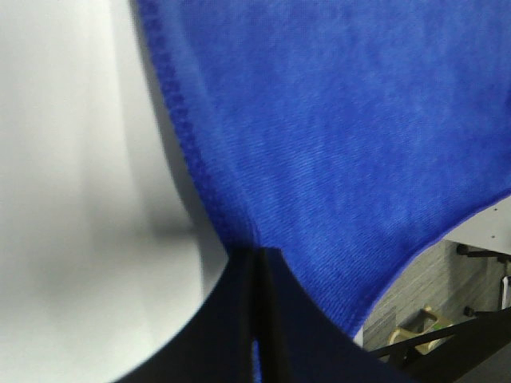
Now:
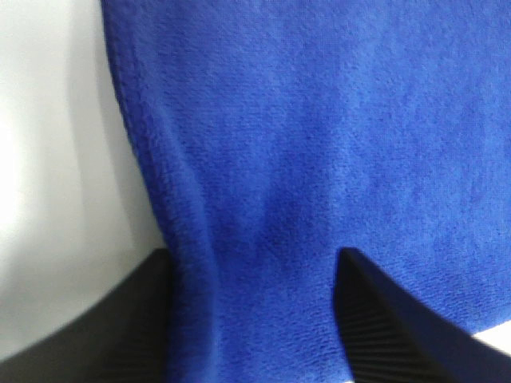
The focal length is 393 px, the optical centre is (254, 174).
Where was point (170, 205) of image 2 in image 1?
moved
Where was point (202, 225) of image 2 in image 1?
moved
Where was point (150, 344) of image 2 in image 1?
on the gripper
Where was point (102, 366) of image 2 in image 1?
on the gripper
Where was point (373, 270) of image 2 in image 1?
on the gripper
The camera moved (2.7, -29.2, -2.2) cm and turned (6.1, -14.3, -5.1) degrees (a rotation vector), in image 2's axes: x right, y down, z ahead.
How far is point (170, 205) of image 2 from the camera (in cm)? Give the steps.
In image 1: it moved, so can't triangulate
Depth by eye ≈ 10.6 cm
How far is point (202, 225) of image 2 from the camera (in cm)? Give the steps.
In image 1: it moved, so can't triangulate
Depth by eye ≈ 11.2 cm
